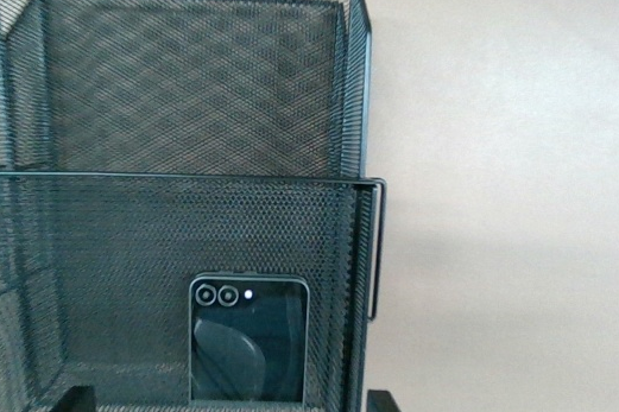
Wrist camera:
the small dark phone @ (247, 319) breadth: 0.070 m
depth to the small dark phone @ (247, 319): 0.273 m
